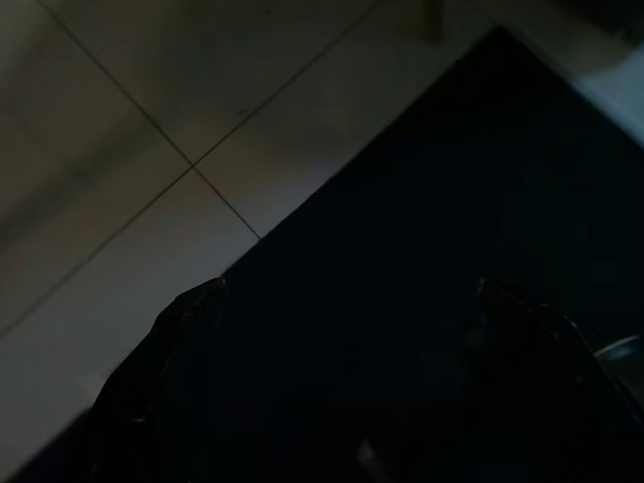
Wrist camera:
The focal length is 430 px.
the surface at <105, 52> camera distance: 82.0 centimetres
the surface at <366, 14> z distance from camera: 83.1 centimetres
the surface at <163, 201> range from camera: 73.4 centimetres
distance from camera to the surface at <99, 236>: 73.0 centimetres
